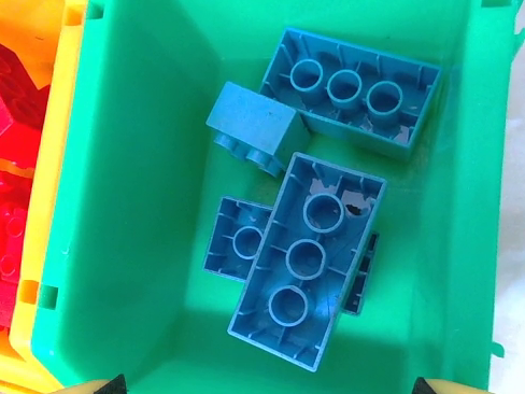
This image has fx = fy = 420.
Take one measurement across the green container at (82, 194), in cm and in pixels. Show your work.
True size ≈ 12.3 cm
Opposite edges: (56, 203), (497, 240)
Size in pixels = sqrt((497 - 56)^2 + (240 - 203)^2) = 443 px
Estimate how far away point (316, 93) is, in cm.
16.7
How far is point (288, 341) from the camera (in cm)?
14.6
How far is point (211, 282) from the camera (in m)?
0.20
